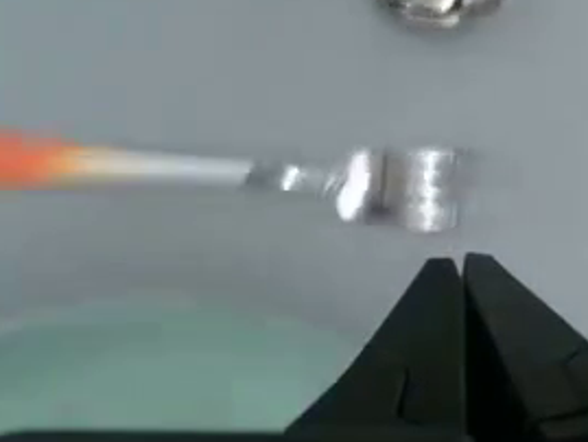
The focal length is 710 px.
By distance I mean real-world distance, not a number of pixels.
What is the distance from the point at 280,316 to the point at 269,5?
0.400 feet

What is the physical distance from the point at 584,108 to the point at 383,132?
8.1cm

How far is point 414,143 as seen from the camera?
0.876 feet

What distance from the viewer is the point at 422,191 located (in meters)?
0.264

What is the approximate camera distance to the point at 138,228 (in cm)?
26.9

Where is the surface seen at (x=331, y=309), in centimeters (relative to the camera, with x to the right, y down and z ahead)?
(1.4, 3.2, 26.1)

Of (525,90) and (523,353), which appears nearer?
(523,353)

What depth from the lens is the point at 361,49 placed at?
0.273 meters

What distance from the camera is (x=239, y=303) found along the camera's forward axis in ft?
0.863

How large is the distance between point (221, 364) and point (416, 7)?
155mm

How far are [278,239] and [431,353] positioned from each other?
194 millimetres

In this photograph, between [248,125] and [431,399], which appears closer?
[431,399]

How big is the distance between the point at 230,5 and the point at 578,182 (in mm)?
154

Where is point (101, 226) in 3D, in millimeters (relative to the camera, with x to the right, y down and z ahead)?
(-70, 1, 269)

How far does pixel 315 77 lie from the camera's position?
0.272m

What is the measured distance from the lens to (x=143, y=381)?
0.805ft

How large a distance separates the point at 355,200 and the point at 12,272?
0.128 meters

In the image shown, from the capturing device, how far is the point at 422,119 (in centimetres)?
26.8

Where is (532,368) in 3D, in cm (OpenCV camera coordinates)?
(2.3, 1.4, 6.7)

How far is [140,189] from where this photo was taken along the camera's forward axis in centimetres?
27.0
